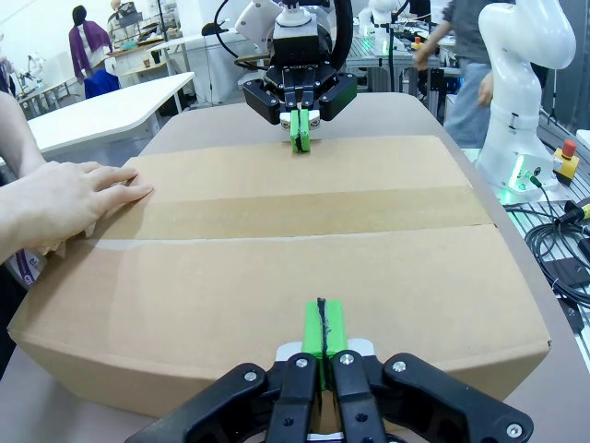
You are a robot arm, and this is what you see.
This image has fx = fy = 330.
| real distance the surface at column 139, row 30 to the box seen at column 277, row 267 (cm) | 497 |
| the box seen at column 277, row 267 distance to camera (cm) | 20 |
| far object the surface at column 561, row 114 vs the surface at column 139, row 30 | surface at column 139, row 30 |
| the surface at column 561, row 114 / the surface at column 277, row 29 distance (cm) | 381 |
